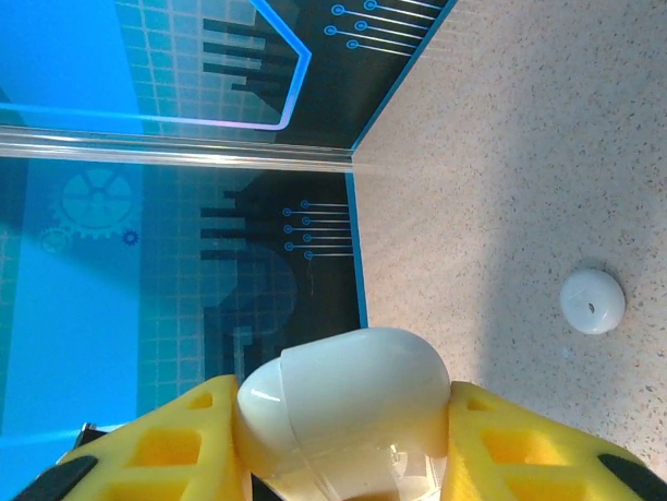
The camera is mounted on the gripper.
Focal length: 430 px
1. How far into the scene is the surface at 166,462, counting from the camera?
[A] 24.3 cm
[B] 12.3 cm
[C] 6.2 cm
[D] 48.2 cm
[C]
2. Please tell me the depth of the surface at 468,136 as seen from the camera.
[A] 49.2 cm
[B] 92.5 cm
[A]
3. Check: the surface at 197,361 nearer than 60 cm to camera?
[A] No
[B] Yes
[A]
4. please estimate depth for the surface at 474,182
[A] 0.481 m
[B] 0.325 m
[A]
